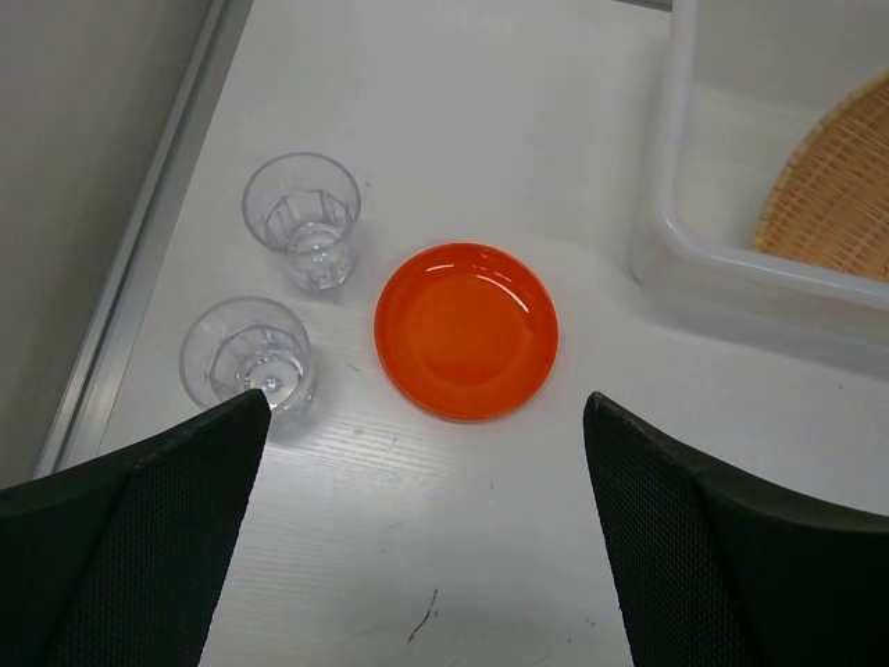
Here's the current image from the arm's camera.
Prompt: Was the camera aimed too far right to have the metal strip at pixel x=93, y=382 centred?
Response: Yes.

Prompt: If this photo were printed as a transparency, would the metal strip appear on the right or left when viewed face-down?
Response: Right.

